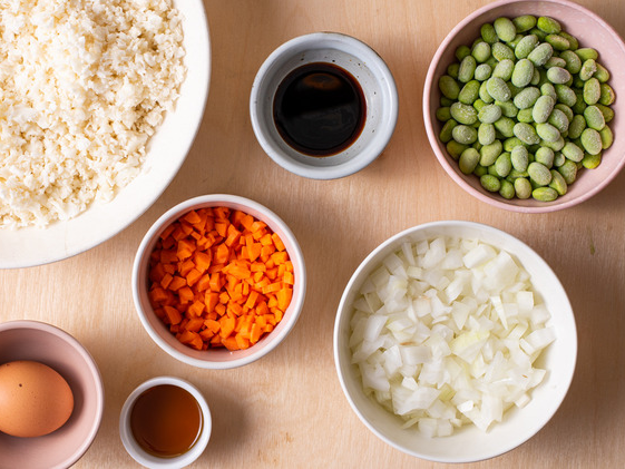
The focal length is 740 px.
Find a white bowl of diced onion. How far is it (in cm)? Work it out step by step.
Pixel: (455, 341)
Opposite edges: (350, 279), (557, 406)
Span in pixels = √((557 − 350)² + (406 − 279)²) = 243 px
Real span ≈ 14.7 cm
Distance from the camera = focal length × real span / span in pixels = 740 × 14.7 / 243 = 44.8 cm
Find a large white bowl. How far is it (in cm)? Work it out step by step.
Pixel: (515, 417)
Opposite edges: (361, 419), (566, 294)
Span in pixels = √((566 − 361)² + (419 − 294)²) = 240 px
Real span ≈ 14.2 cm
Distance from the camera = focal length × real span / span in pixels = 740 × 14.2 / 240 = 43.8 cm
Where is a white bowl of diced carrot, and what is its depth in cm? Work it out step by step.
Pixel: (217, 282)
Opposite edges: (168, 353), (271, 211)
Span in pixels = √((271 − 168)² + (353 − 211)²) = 175 px
Real span ≈ 10.7 cm
Distance from the camera = focal length × real span / span in pixels = 740 × 10.7 / 175 = 45.2 cm
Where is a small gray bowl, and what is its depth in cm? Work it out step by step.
Pixel: (358, 70)
Opposite edges: (251, 108), (397, 98)
Span in pixels = √((397 − 251)² + (108 − 98)²) = 146 px
Real span ≈ 8.7 cm
Distance from the camera = focal length × real span / span in pixels = 740 × 8.7 / 146 = 44.1 cm
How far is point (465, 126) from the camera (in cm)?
43.3
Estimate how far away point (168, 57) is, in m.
0.426
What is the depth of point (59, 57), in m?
0.409
